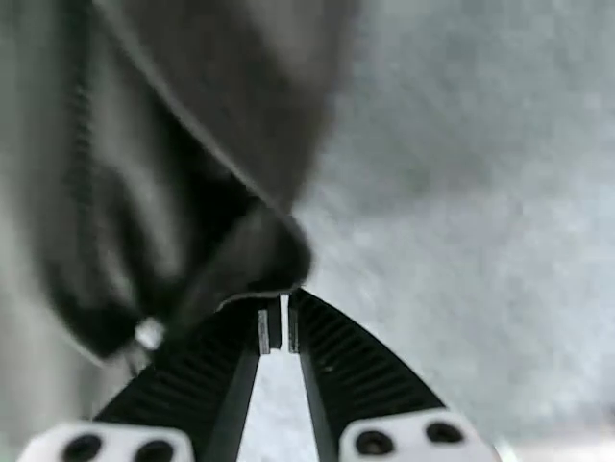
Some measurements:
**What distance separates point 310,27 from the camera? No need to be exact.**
12 cm

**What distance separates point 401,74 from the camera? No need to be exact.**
13 cm

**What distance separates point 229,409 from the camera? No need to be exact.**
9 cm

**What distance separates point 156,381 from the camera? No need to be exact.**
9 cm

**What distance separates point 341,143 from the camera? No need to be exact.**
14 cm

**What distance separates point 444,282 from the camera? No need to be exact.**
16 cm

